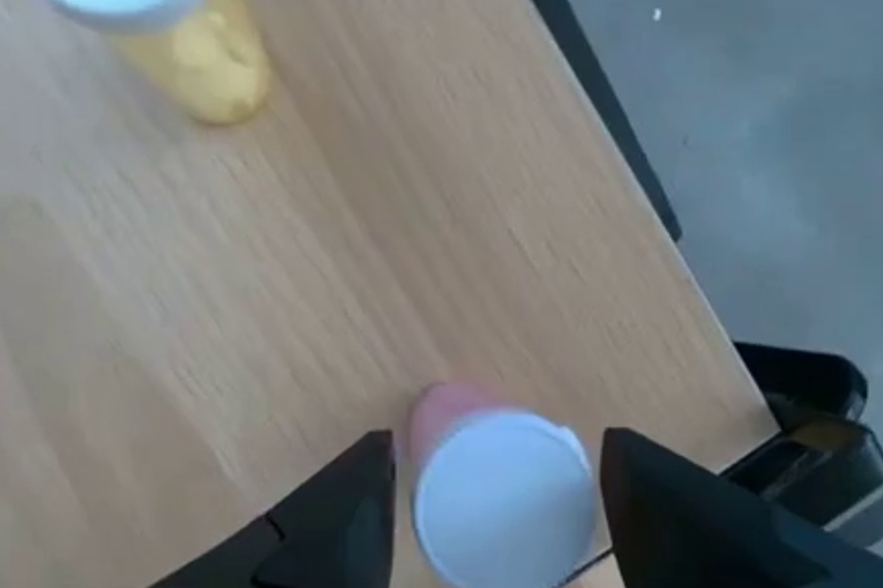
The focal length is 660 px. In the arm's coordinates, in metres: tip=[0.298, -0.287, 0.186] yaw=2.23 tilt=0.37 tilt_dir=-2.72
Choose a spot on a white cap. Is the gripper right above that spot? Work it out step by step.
White cap: at (503, 487)
Where the gripper would land: (508, 454)
Gap right in the picture ≈ -0.004 m
Gap up in the picture ≈ -0.002 m
Picture right, in the arm's axes = (cos(yaw), sin(yaw)) = (cos(2.23), sin(2.23)) = (-0.612, 0.790)
Picture up, in the arm's axes = (-sin(yaw), cos(yaw)) = (-0.790, -0.612)
Move = gap right * picture right + gap up * picture up = -0.004 * (-0.612, 0.790) + (-0.002) * (-0.790, -0.612) = (0.004, -0.002) m
Goal = tip + move = (0.298, -0.287) + (0.004, -0.002) = (0.302, -0.289) m
Distance to move = sqrt(0.004^2 + (-0.002)^2) = 0.004 m
Lined up (within 0.02 m)? 0.004 < 0.02, so yes
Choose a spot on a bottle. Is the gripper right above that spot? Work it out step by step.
Bottle: at (173, 19)
Where the gripper would land: (508, 454)
Gap right in the picture ≈ -0.048 m
Gap up in the picture ≈ 0.062 m
Picture right, in the arm's axes = (cos(yaw), sin(yaw)) = (cos(2.23), sin(2.23)) = (-0.612, 0.790)
Picture up, in the arm's axes = (-sin(yaw), cos(yaw)) = (-0.790, -0.612)
Move = gap right * picture right + gap up * picture up = -0.048 * (-0.612, 0.790) + 0.062 * (-0.790, -0.612) = (-0.020, -0.076) m
Goal = tip + move = (0.298, -0.287) + (-0.020, -0.076) = (0.278, -0.363) m
Distance to move = sqrt((-0.020)^2 + (-0.076)^2) = 0.079 m
Lined up (within 0.02 m)? 0.079 >= 0.02, so no
